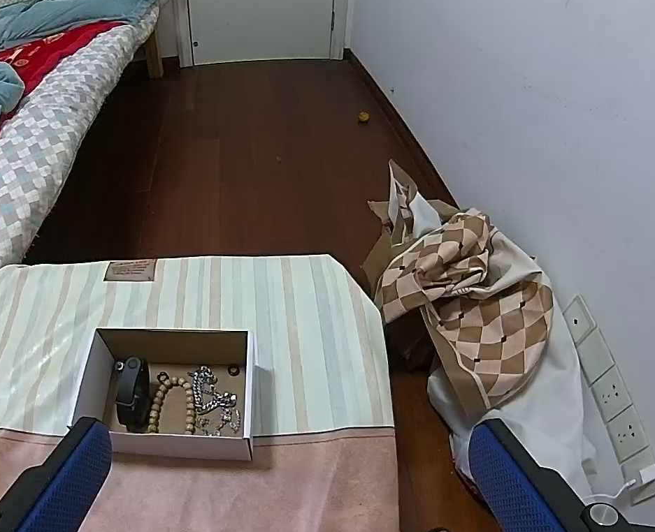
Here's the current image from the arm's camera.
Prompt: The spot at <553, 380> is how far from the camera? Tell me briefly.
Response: From the viewpoint of this photo, the spot at <553, 380> is 787 millimetres away.

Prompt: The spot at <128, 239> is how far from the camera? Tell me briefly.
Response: From the viewpoint of this photo, the spot at <128, 239> is 1253 millimetres away.

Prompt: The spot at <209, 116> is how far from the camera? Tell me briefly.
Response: From the viewpoint of this photo, the spot at <209, 116> is 1799 millimetres away.

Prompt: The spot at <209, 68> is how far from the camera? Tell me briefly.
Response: From the viewpoint of this photo, the spot at <209, 68> is 2210 millimetres away.

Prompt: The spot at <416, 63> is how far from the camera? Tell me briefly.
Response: From the viewpoint of this photo, the spot at <416, 63> is 1497 millimetres away.

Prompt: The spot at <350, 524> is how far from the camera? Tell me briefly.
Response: From the viewpoint of this photo, the spot at <350, 524> is 377 millimetres away.

